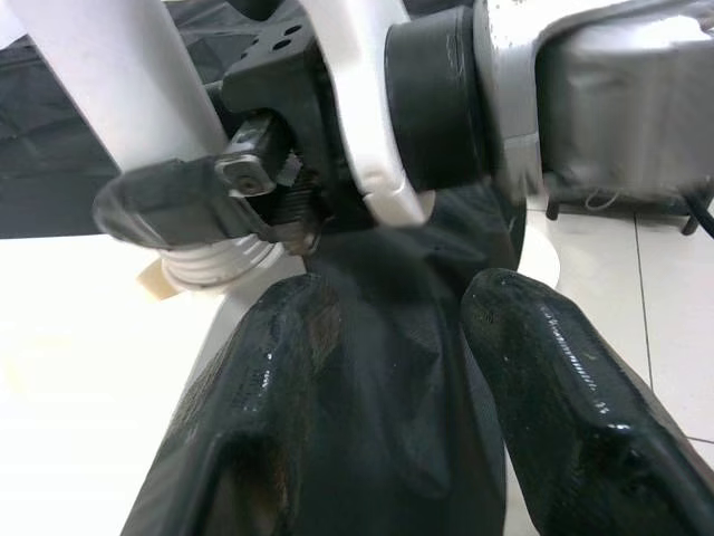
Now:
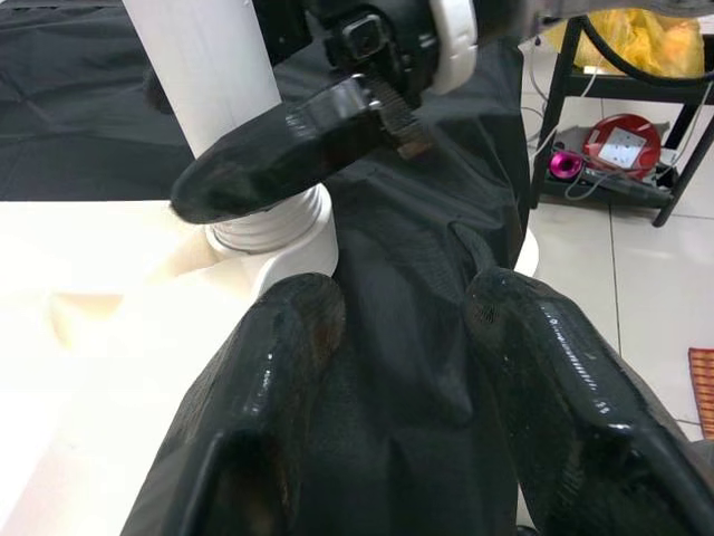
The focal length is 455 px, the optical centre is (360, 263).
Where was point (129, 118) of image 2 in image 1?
hidden
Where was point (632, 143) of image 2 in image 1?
hidden
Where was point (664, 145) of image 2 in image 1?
hidden
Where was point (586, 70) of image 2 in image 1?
hidden
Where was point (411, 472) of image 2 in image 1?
out of view
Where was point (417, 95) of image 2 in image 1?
moved
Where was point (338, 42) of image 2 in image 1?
moved
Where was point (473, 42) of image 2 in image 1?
moved
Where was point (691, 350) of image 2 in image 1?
out of view
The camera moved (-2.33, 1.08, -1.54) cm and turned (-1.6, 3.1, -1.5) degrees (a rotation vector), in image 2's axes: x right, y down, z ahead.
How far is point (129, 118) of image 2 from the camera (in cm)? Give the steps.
Same point in image 1: hidden, so can't triangulate
Estimated depth ≈ 31.2 cm
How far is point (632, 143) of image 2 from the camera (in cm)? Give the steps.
Same point in image 1: hidden, so can't triangulate
Estimated depth ≈ 109.0 cm
